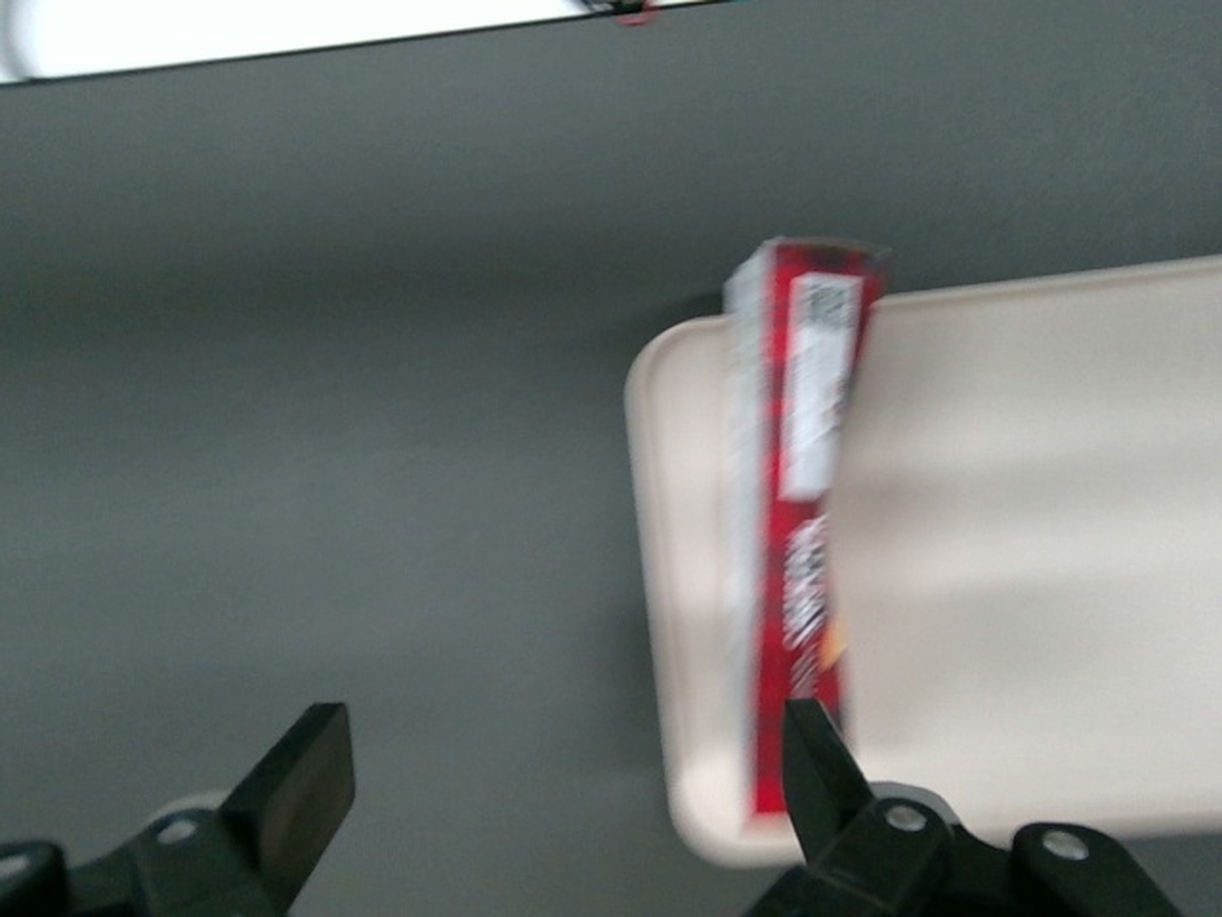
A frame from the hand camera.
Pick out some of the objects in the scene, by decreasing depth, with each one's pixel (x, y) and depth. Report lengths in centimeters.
1. beige plastic tray: [1026, 537], 35.9 cm
2. red toothpaste box: [799, 310], 27.4 cm

